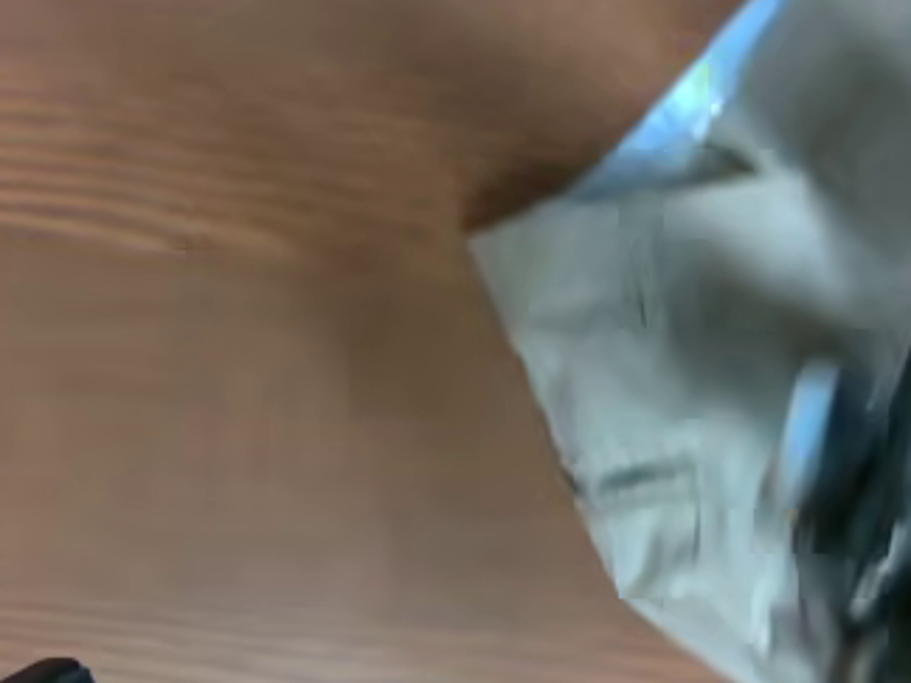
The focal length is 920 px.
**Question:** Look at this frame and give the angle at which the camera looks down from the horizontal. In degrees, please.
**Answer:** 76

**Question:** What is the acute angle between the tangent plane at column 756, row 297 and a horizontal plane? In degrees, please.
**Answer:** 2

